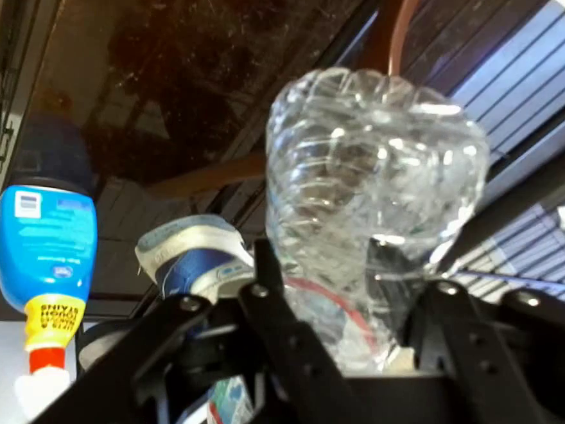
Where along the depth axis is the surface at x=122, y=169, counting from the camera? 22.6in
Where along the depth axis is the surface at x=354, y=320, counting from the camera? 5.8in
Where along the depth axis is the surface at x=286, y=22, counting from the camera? 19.1in
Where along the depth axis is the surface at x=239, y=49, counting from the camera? 19.4in
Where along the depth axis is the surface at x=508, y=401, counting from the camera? 3.2in
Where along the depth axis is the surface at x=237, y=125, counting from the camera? 22.8in
